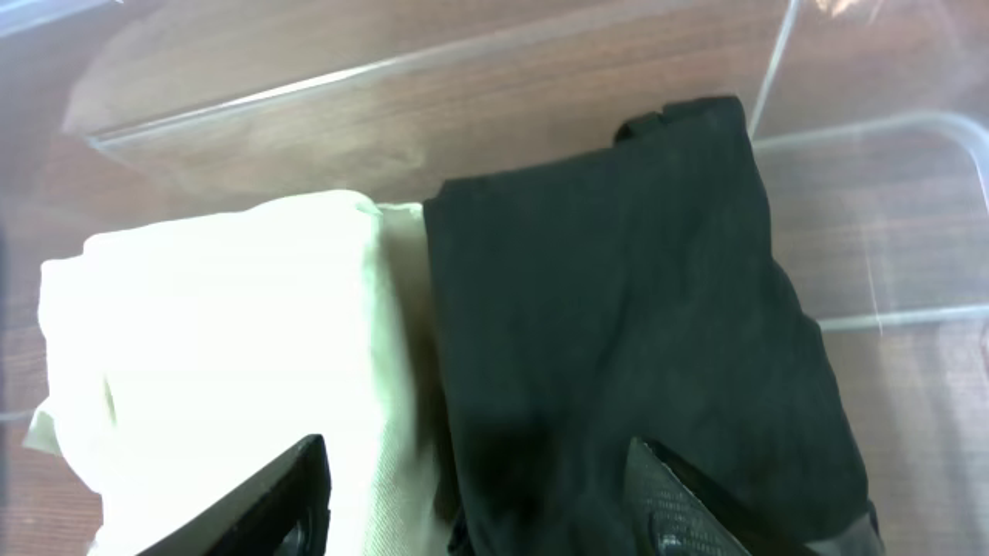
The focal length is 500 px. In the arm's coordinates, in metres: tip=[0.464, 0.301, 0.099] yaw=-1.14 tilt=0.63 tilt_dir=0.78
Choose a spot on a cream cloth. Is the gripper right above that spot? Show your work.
Cream cloth: at (238, 339)
Where the gripper would land: (518, 436)
Gap right in the image ~ -0.083 m
Gap up in the image ~ 0.023 m
Image right, in the arm's axes = (cos(yaw), sin(yaw)) = (cos(-1.14), sin(-1.14)) = (0.418, -0.909)
Image up, in the arm's axes = (-sin(yaw), cos(yaw)) = (0.909, 0.418)
Move = gap right * image right + gap up * image up = -0.083 * (0.418, -0.909) + 0.023 * (0.909, 0.418) = (-0.014, 0.085) m
Goal = tip + move = (0.464, 0.301) + (-0.014, 0.085) = (0.450, 0.386) m
Distance to move = sqrt((-0.014)**2 + 0.085**2) = 0.086 m
Lined up (within 0.02 m)? 0.086 >= 0.02, so no
